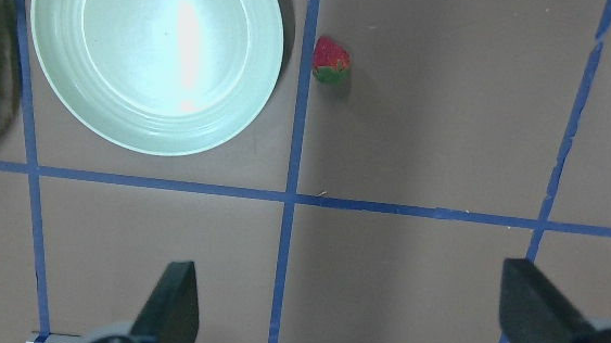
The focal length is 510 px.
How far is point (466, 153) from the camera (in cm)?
45.3
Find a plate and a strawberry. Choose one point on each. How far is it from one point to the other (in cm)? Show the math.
Plate: pixel (156, 28), depth ≈ 41.3 cm
Strawberry: pixel (330, 56), depth ≈ 39.9 cm
Difference across the image ≈ 14.3 cm
Depth difference = 41.3 - 39.9 = 1.4 cm
Distance = √(difference across the image² + depth difference²) = √(14.3² + 1.4²) = 14.4 cm
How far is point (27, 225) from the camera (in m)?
0.485
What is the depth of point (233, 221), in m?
0.480
